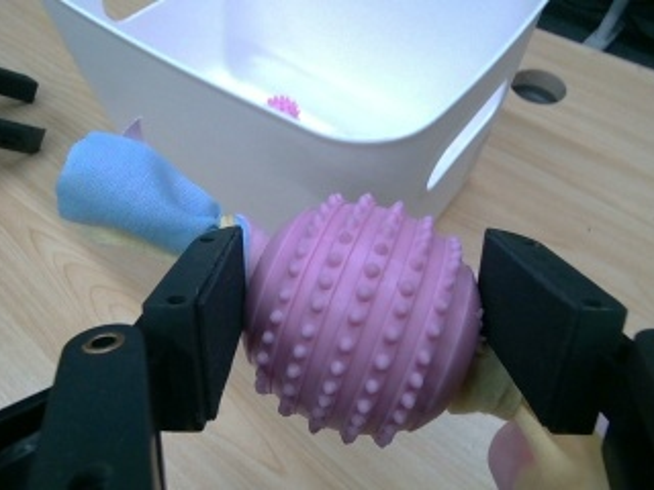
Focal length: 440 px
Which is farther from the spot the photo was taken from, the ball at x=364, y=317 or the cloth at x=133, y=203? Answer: cloth
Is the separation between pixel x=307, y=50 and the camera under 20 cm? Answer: No.
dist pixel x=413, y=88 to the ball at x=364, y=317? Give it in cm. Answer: 29.0
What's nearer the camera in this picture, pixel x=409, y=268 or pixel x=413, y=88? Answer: pixel x=409, y=268
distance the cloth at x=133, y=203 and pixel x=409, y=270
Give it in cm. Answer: 7.1
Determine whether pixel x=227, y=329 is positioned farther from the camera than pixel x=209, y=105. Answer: No.
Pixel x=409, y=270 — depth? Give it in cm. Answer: 9.0
